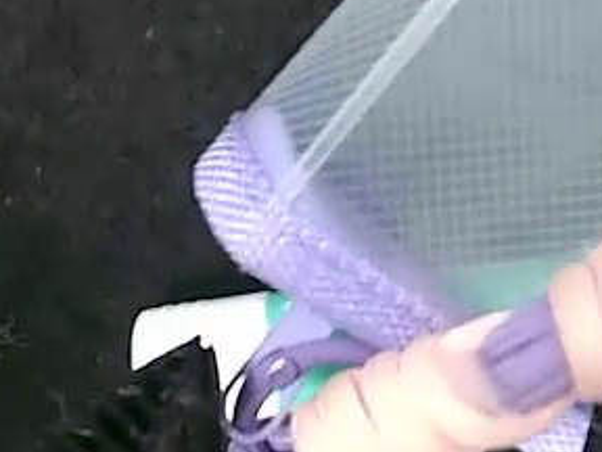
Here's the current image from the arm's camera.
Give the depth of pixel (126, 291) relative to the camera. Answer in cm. The camera is 16.1cm from pixel (126, 291).
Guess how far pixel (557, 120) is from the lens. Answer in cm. Pixel (557, 120) sits about 13.7cm away.
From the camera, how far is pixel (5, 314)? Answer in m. Approximately 0.164m.
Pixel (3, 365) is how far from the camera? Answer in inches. About 6.6in.
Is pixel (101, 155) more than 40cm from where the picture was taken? No.
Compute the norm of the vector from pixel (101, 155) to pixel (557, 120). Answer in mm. 70mm
